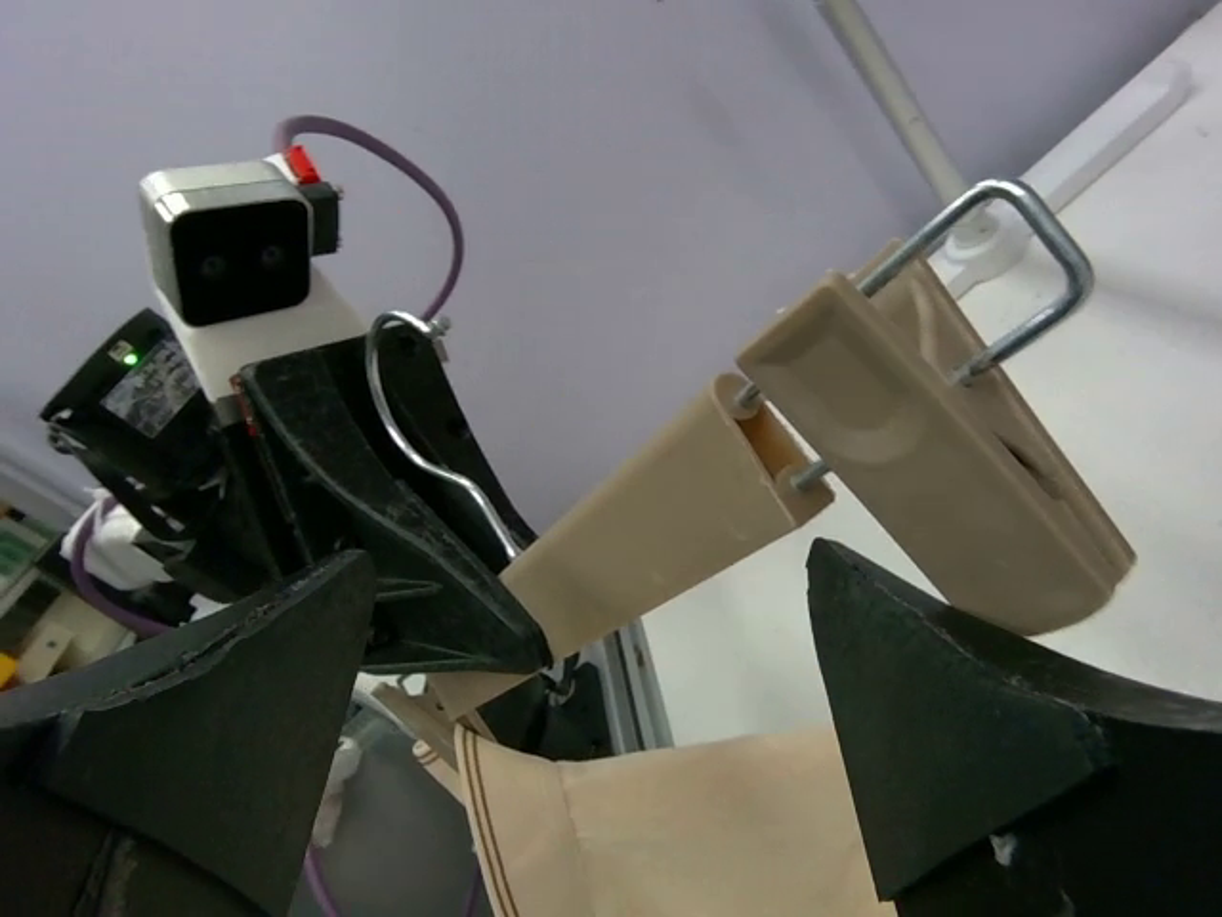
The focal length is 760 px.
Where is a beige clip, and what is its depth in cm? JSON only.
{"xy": [951, 467], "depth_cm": 10.9}
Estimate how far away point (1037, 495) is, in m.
0.11
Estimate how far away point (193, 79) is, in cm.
57.3
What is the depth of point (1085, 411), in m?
0.46
